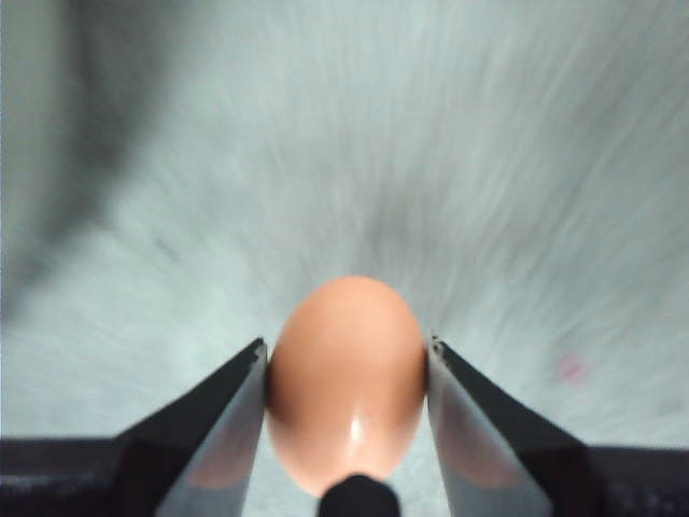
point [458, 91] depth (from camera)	0.184 meters
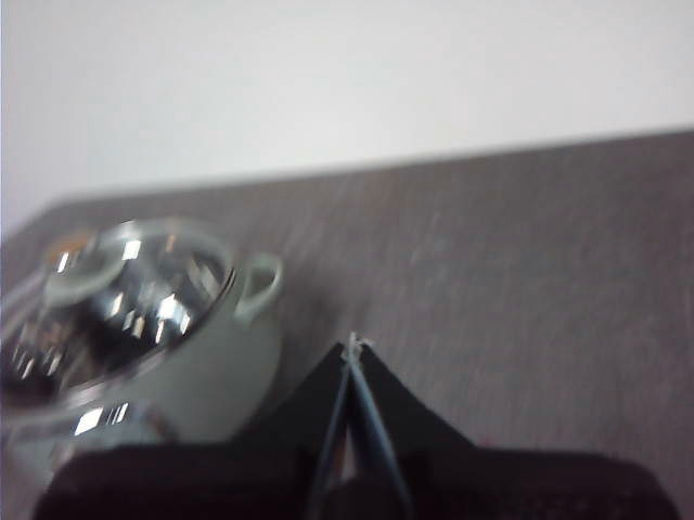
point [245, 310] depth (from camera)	0.403 meters
